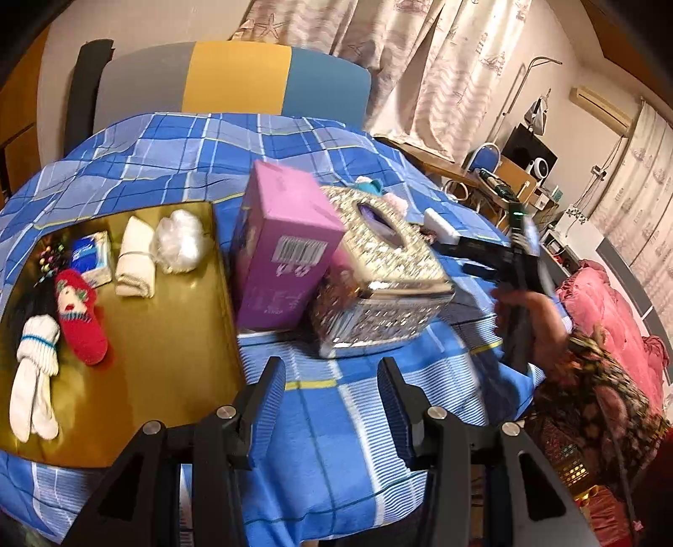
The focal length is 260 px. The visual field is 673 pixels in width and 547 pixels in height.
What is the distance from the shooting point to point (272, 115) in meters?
0.76

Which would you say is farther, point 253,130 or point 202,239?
point 253,130

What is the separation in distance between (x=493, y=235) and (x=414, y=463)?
0.83 m

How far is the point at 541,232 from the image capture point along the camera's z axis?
210.2 centimetres

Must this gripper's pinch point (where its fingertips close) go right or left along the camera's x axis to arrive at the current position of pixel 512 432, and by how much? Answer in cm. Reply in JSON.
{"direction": "right", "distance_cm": 5.9}

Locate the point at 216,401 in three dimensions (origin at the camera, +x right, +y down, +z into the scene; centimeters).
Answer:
(-9.4, 8.9, 18.6)

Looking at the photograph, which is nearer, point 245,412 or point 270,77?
point 245,412

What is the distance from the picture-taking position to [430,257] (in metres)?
0.24

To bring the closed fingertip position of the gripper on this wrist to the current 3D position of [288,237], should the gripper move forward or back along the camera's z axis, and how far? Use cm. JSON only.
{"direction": "forward", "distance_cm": 3.3}

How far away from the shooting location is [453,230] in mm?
459

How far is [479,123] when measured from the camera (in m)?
1.17

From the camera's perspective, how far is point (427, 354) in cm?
27.5

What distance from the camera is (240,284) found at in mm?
202

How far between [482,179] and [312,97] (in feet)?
4.60

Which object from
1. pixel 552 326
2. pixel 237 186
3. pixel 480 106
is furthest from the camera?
pixel 480 106

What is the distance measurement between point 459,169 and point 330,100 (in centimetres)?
83.4

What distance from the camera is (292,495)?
145mm

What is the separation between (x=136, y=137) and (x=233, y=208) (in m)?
0.43

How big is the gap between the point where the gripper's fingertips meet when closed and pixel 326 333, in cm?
8.6

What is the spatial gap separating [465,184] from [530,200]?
1193 mm

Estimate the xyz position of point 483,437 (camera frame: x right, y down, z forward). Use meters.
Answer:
(0.050, 0.047, 0.064)

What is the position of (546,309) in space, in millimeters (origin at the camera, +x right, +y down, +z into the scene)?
(245, 18, 218)

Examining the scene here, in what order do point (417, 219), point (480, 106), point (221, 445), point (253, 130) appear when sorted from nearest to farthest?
point (221, 445)
point (417, 219)
point (253, 130)
point (480, 106)

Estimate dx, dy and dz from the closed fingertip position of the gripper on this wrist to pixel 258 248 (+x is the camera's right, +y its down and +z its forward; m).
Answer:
(-0.047, -0.065, 0.032)

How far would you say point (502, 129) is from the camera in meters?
1.54

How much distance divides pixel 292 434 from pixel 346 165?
2.129 ft

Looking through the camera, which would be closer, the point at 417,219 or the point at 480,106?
the point at 417,219
